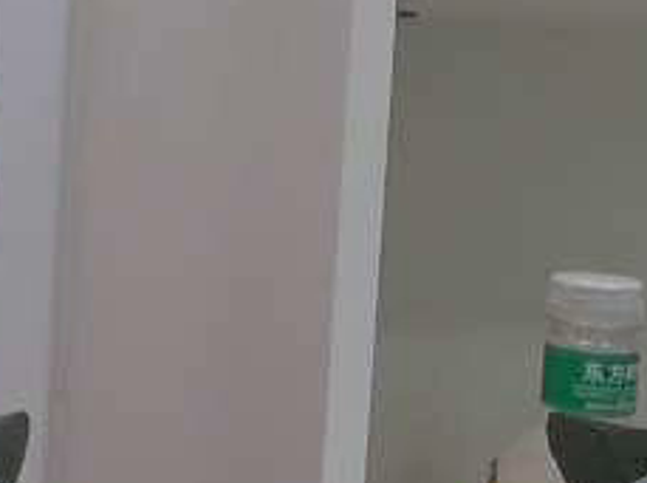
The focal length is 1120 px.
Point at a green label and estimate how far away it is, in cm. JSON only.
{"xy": [583, 382], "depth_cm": 46.7}
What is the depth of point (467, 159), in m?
0.69
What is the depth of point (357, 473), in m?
0.47
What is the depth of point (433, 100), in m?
0.69
